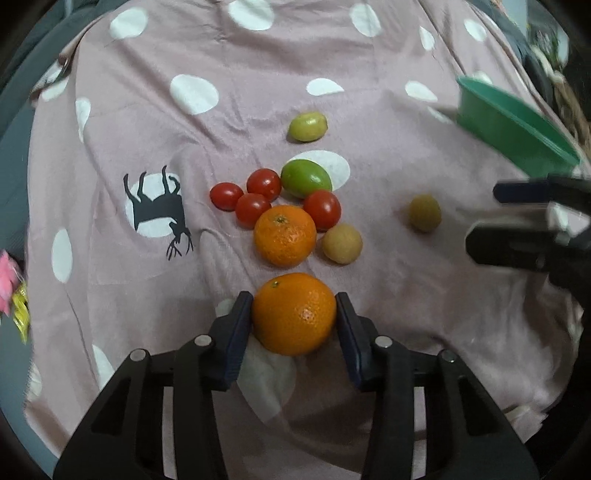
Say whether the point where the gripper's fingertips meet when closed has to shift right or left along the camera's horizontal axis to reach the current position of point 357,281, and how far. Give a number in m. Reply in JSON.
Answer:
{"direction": "right", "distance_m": 0.040}

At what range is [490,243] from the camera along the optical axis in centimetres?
7.0

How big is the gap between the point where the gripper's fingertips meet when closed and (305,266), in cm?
3.0

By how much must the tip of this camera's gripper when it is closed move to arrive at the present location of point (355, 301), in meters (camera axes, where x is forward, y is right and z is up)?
(0.002, 0.037, -0.002)

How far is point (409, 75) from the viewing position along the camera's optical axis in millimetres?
323

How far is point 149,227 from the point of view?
18.1cm

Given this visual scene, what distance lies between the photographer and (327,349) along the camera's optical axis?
11.0 cm

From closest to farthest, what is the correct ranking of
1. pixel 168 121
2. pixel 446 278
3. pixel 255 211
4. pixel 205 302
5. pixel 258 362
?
pixel 258 362, pixel 446 278, pixel 205 302, pixel 255 211, pixel 168 121

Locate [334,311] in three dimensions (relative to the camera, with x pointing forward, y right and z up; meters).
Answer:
(0.105, 0.019, -0.034)

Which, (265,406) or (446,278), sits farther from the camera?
(446,278)

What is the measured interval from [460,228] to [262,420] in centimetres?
18.6

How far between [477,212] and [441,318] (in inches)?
4.75

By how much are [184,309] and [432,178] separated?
0.791ft

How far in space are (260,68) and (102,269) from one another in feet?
1.069

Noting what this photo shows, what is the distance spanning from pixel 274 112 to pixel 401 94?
0.590 feet

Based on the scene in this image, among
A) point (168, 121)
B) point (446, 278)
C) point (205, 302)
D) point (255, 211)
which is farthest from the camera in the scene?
point (168, 121)

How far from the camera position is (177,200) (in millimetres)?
196

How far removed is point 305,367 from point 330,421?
0.036 m

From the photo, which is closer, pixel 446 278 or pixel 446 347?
pixel 446 347

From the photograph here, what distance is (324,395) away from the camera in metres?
0.085

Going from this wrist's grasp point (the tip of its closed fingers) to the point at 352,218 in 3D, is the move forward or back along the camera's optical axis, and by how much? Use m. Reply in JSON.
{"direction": "forward", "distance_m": 0.042}

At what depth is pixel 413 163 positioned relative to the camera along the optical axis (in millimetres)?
199

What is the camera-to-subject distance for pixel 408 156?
0.207m

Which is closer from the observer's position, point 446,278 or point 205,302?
point 446,278

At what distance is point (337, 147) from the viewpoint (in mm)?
234

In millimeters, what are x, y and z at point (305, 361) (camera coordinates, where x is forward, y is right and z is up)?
(110, 5, -65)

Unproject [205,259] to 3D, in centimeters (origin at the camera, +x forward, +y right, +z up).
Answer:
(13.4, -5.6, -1.1)
